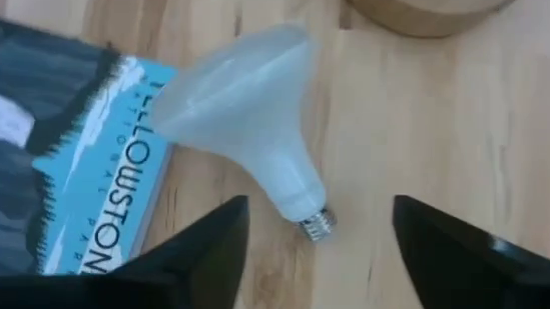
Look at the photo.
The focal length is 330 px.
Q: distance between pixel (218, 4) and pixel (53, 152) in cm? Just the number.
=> 12.4
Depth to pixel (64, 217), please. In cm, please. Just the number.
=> 17.4
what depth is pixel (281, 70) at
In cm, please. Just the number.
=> 13.2
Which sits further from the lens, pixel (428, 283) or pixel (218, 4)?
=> pixel (218, 4)
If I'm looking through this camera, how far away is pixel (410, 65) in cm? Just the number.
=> 19.2
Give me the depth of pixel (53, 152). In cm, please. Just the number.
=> 17.9
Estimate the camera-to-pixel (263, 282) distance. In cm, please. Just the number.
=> 18.2
